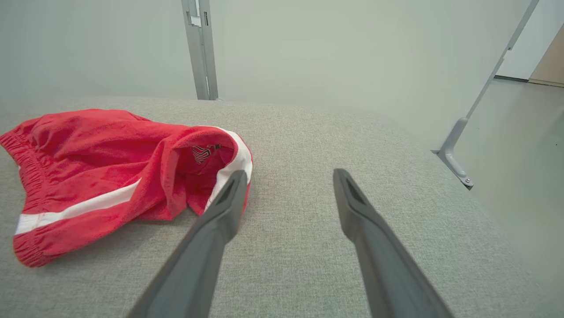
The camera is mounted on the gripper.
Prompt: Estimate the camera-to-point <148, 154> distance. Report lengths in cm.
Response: 21.2 cm

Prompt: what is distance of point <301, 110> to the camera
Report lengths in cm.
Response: 42.0 cm

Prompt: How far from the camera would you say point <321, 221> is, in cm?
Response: 21.8 cm

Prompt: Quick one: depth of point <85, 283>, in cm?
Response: 15.3 cm

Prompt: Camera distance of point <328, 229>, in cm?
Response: 21.1 cm

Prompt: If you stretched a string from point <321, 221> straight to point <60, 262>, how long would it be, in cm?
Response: 22.6 cm

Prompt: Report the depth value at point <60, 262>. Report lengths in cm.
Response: 16.3 cm

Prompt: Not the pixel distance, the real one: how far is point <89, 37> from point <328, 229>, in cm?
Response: 82.0 cm

